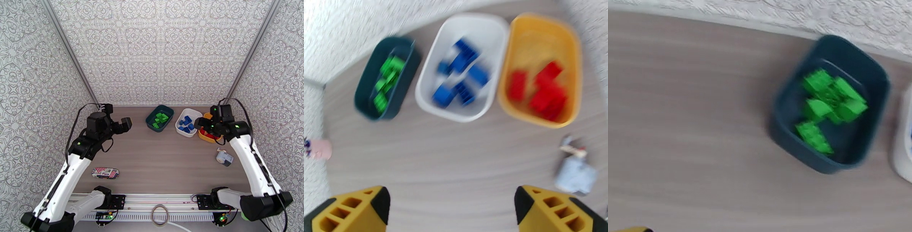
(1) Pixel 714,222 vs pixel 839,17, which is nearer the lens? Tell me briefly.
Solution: Looks like pixel 714,222.
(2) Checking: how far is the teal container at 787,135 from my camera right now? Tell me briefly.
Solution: About 42.8 cm from the camera.
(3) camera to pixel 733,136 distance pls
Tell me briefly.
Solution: 46.8 cm from the camera.
